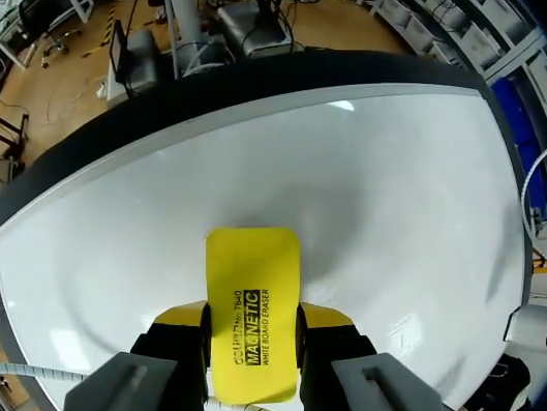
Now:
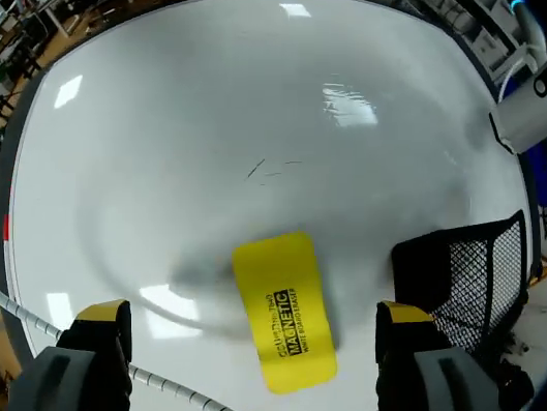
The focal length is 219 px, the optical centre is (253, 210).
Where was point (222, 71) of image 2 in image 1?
hidden
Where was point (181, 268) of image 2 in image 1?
out of view
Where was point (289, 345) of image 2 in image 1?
moved
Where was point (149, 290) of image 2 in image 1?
out of view
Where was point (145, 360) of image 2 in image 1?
out of view
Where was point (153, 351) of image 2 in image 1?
out of view
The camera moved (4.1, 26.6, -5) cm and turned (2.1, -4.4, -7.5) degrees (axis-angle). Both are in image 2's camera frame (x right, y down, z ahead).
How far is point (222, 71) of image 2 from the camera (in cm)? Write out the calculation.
In image 1: hidden, so can't triangulate
Depth ~ 17.7 cm
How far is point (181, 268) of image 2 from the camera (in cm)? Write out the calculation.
In image 1: out of view, so can't triangulate
Depth ~ 15.0 cm
